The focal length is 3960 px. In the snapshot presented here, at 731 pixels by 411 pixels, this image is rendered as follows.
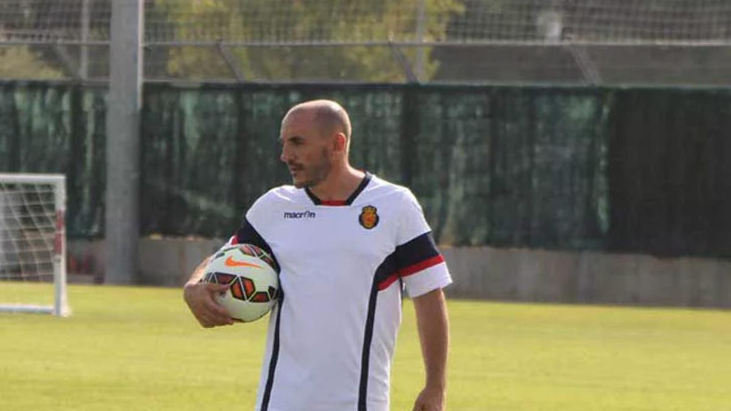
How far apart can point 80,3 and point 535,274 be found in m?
8.99

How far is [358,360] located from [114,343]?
21.7 meters

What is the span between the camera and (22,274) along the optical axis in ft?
175

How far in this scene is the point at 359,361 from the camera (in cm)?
1399

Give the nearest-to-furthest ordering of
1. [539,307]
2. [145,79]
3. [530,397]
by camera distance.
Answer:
1. [530,397]
2. [539,307]
3. [145,79]

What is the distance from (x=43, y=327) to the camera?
38.7 m

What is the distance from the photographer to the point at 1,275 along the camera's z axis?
2077 inches

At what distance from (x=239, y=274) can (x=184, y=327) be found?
83.0 ft

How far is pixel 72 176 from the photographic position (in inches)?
2261

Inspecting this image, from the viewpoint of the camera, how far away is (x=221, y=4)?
57.0 metres

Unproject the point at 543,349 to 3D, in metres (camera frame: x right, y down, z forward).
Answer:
(1.64, 1.33, 36.38)

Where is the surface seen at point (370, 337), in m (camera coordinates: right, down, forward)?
(0.02, 0.47, 14.04)

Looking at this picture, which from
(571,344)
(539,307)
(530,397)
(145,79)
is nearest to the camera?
(530,397)

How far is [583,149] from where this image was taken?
173 ft

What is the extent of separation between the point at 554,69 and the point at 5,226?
7.81 m

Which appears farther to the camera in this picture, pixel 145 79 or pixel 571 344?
pixel 145 79

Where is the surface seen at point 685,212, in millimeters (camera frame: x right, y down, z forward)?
(4197, 88, 51880)

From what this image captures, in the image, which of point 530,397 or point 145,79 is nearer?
point 530,397

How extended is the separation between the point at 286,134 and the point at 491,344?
23.3 meters

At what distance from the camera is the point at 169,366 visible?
31.8 m

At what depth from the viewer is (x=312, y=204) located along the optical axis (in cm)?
1412

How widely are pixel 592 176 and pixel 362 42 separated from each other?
3.57 meters

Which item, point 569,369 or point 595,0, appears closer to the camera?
point 569,369
